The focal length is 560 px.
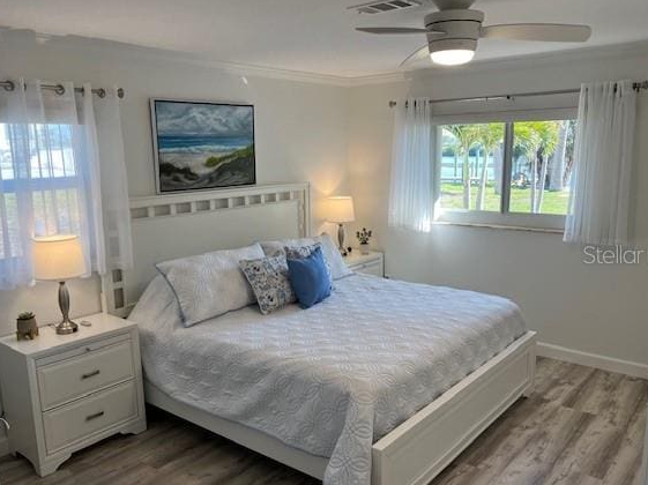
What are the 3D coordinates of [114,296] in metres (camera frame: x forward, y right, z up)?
(3.62, -1.36, -0.35)

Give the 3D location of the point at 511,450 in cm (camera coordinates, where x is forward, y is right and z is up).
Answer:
(317, 107, -119)

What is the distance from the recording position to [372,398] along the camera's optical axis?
2.46 metres

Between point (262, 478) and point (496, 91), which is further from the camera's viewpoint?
point (496, 91)

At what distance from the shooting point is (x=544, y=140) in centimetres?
441

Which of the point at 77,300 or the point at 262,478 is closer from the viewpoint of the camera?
the point at 262,478

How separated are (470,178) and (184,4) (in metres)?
3.05

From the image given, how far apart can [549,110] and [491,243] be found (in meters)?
1.14

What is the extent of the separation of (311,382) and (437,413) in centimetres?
65

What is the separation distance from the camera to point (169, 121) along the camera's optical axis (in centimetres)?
386

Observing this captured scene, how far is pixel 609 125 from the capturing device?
156 inches

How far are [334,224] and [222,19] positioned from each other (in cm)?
280

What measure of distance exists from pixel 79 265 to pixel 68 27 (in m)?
1.26

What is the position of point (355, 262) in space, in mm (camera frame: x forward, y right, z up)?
(5002, 279, -181)

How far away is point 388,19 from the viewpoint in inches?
112

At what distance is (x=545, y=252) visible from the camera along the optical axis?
14.6 feet

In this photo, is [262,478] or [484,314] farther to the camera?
[484,314]

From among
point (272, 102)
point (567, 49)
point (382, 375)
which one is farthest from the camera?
point (272, 102)

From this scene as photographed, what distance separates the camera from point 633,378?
4.10 metres

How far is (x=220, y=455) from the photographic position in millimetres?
3151

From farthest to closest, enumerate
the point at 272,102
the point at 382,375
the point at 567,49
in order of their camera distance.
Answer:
the point at 272,102 > the point at 567,49 > the point at 382,375

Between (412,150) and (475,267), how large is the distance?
1.15 m

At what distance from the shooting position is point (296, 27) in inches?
118
